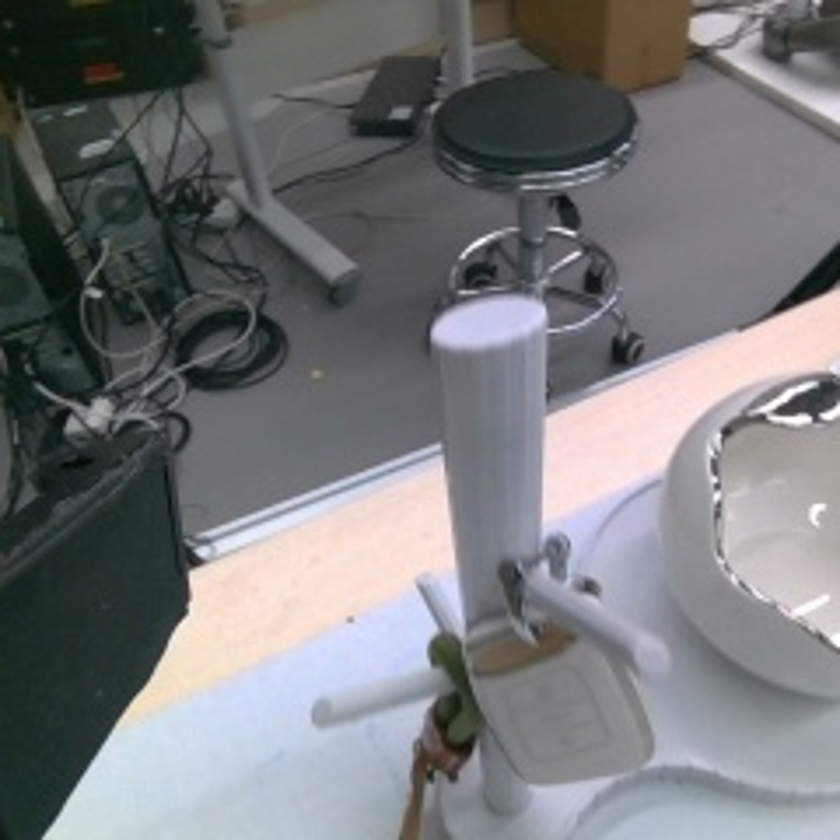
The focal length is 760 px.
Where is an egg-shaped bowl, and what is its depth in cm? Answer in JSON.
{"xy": [796, 526], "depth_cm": 35.8}
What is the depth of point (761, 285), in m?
1.58
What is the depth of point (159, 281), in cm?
155.6
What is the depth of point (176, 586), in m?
0.09
